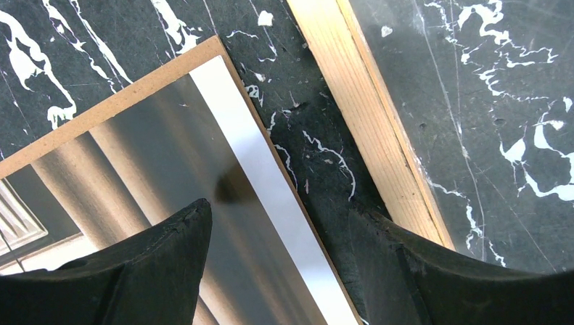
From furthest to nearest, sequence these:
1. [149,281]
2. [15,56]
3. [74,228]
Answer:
[74,228], [15,56], [149,281]

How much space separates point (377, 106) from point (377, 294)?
66mm

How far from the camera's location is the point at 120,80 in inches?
5.82

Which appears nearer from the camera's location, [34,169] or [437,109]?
[437,109]

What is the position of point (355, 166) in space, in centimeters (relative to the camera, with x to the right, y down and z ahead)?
(3.1, 0.2, 14.4)

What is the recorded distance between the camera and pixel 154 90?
14.3 centimetres

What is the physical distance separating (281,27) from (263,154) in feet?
0.18

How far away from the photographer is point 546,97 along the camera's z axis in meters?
0.12

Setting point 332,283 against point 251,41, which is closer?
point 251,41

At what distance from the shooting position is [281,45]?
13.2 cm

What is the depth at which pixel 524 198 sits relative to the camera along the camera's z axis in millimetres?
137

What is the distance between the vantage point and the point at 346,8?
120 mm

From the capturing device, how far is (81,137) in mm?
156

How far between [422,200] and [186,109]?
0.11 metres

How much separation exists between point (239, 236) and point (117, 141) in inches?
3.03

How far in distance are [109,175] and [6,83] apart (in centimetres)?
7.0

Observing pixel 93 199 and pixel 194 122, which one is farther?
pixel 93 199

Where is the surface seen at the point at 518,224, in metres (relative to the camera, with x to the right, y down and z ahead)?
(0.105, 0.028, 0.141)

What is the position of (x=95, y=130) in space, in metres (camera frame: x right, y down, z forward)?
(-0.095, -0.016, 0.154)

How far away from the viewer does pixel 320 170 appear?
0.15m

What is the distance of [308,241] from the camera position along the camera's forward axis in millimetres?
155

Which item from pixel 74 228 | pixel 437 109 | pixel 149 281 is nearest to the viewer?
pixel 149 281

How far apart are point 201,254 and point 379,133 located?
88mm
